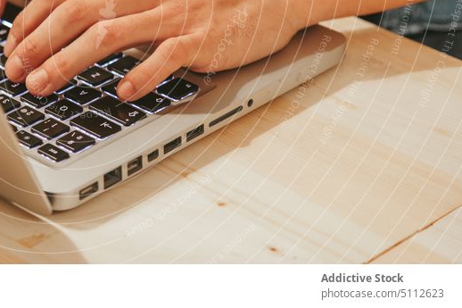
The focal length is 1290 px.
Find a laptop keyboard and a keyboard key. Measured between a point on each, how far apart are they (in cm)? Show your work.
Laptop keyboard: at (70, 103), depth ≈ 77.0 cm
Keyboard key: at (118, 111), depth ≈ 76.1 cm
Gap across the image ≈ 2.9 cm
Depth gap = 77.0 - 76.1 = 0.9 cm
Distance = √(gap across the image² + depth gap²) = √(2.9² + 0.9²) = 3.0 cm
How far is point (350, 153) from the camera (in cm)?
75.9
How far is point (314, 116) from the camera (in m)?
0.79
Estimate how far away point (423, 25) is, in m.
0.97
